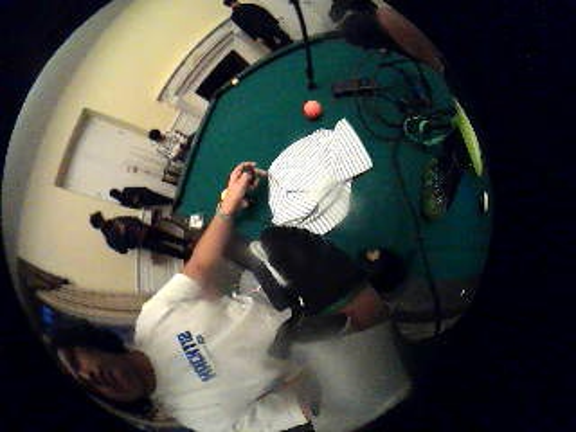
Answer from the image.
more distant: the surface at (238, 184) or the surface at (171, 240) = surface at (171, 240)
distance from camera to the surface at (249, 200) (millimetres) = 497
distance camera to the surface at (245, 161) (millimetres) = 575
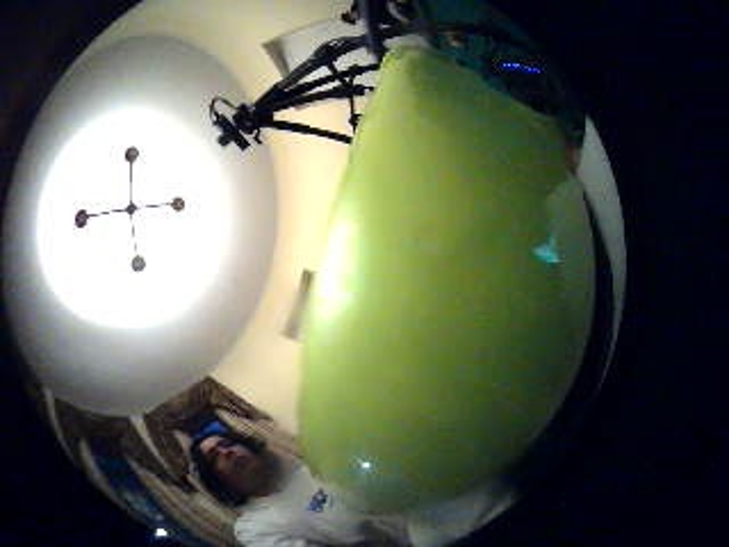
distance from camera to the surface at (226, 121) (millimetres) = 392
